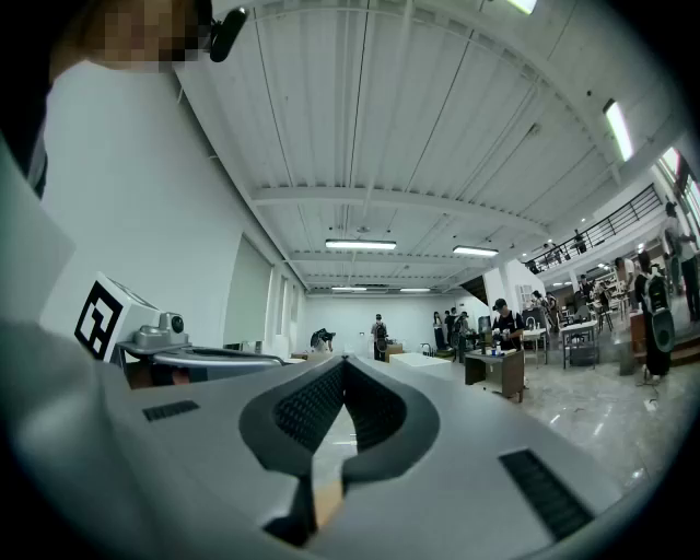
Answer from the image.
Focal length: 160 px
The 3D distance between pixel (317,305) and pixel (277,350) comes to one hundred ninety-one centimetres.
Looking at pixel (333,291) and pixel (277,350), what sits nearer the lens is pixel (277,350).
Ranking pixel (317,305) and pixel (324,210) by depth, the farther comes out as pixel (317,305).
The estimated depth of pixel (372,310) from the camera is five hundred fourteen centimetres.
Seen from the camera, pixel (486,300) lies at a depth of four hundred fifty-seven centimetres.
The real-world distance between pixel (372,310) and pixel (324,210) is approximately three hundred sixty-four centimetres.
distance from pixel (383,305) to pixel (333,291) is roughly one hundred sixty-seven centimetres
